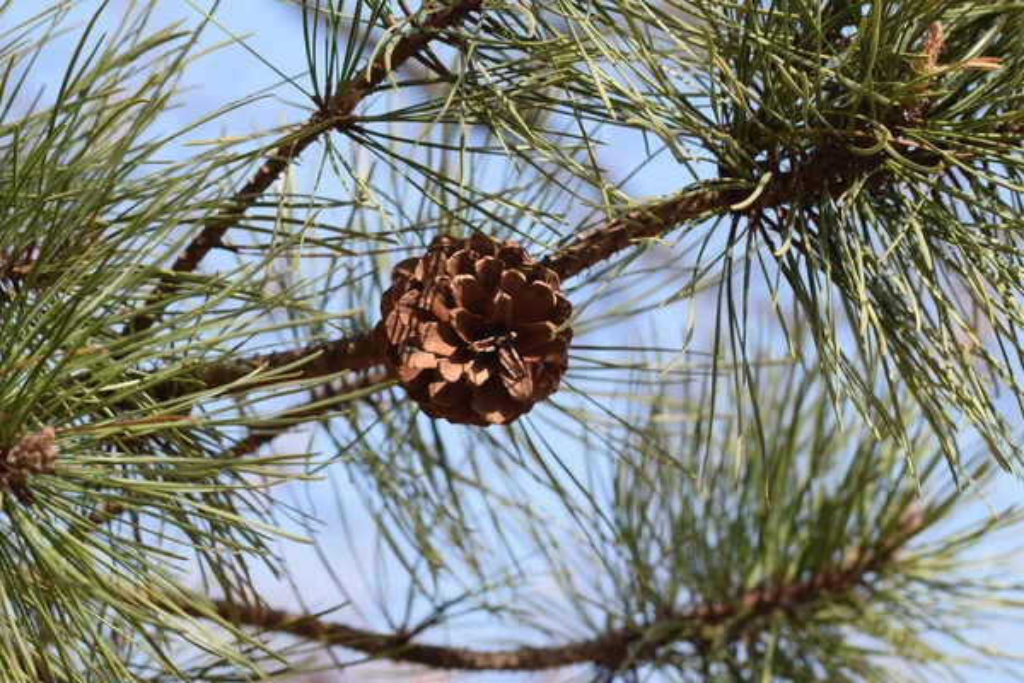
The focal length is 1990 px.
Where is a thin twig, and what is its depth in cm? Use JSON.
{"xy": [610, 642], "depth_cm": 80.8}
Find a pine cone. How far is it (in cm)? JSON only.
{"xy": [475, 330], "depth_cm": 55.1}
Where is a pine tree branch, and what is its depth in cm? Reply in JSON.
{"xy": [579, 255], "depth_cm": 57.1}
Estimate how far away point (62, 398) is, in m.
0.495
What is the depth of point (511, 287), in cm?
54.8
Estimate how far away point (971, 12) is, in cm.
56.7
